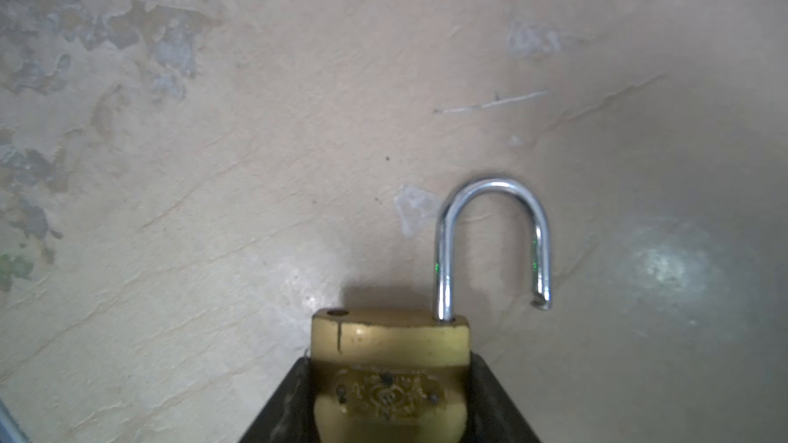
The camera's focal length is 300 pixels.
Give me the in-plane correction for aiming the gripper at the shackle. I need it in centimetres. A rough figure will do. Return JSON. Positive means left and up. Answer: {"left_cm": -3, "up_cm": 5}
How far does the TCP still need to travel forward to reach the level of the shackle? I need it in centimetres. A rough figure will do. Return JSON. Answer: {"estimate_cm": 4}
